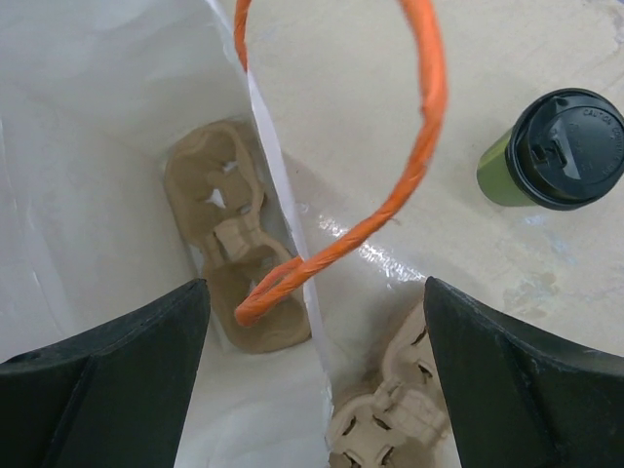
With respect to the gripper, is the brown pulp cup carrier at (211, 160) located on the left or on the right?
left
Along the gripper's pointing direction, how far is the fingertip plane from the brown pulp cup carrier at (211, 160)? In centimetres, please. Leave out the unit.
21.5
